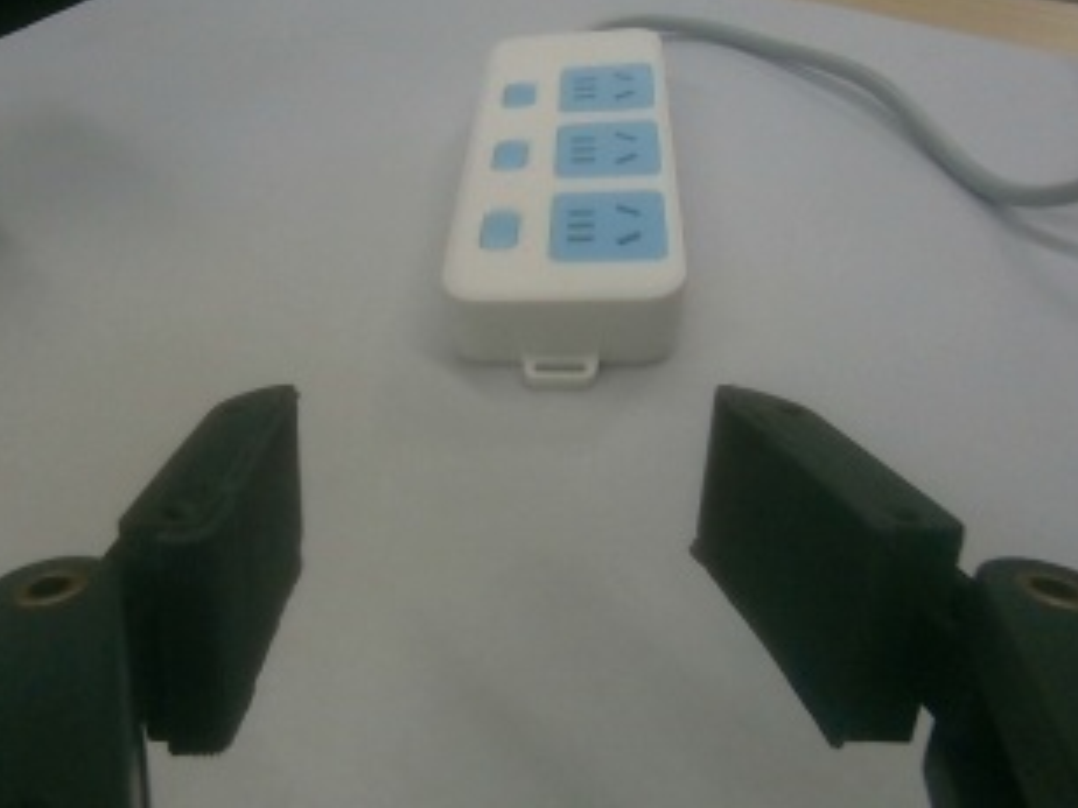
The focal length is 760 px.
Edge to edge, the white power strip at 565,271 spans 6.9 cm.
